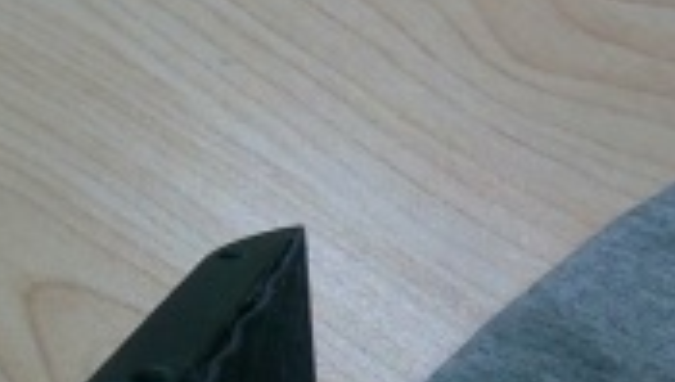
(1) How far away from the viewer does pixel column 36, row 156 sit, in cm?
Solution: 19 cm
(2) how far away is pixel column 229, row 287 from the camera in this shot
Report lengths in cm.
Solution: 9 cm
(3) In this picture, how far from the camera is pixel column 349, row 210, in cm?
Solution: 16 cm
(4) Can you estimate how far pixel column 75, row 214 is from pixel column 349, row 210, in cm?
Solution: 5 cm
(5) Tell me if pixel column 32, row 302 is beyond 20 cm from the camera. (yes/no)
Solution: no
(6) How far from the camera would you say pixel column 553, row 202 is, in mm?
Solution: 151 mm
